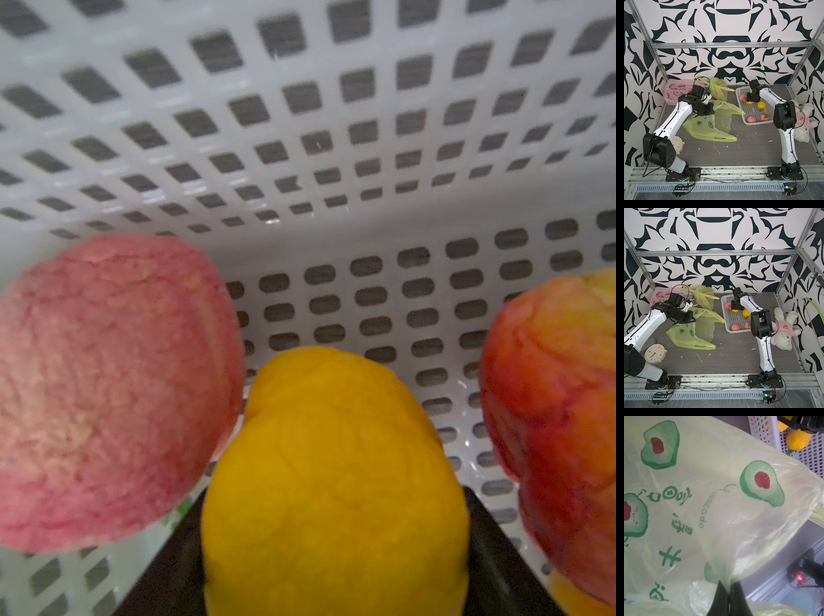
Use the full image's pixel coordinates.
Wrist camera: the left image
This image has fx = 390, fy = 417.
The white basket at pixel column 356, row 113 within 59 mm of the fingers' ends?

No

